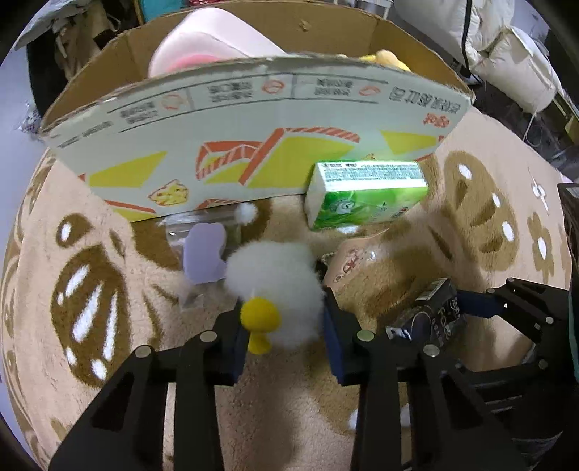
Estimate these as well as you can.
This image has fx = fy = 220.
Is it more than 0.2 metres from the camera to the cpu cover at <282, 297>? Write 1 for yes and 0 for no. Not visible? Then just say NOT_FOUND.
NOT_FOUND
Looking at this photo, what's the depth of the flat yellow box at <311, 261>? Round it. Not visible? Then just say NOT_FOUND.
NOT_FOUND
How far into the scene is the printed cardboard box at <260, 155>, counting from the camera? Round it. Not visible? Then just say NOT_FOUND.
0.11 metres
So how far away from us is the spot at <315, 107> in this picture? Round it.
0.09 metres
